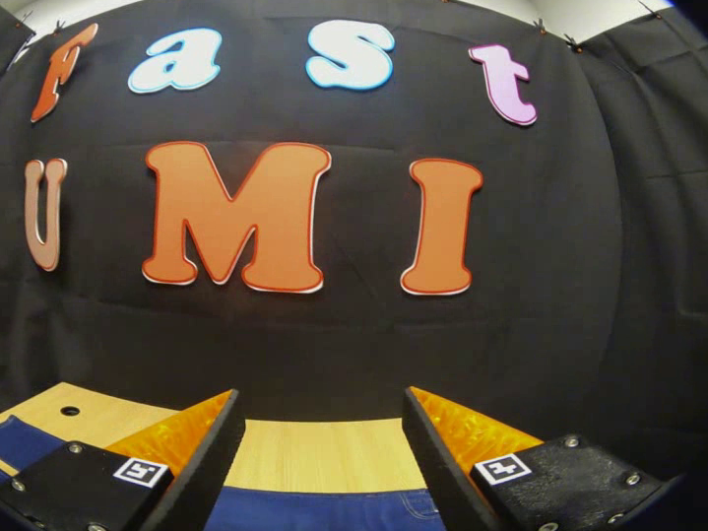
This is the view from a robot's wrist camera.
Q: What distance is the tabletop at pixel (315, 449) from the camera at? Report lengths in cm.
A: Around 58.1 cm
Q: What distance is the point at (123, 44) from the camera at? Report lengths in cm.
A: Around 44.0 cm
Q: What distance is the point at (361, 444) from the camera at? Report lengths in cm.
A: Around 61.4 cm
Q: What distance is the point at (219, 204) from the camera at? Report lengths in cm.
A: Around 53.7 cm
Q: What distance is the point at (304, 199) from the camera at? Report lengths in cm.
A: Around 57.0 cm
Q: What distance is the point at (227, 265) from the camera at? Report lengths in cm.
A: Around 55.4 cm
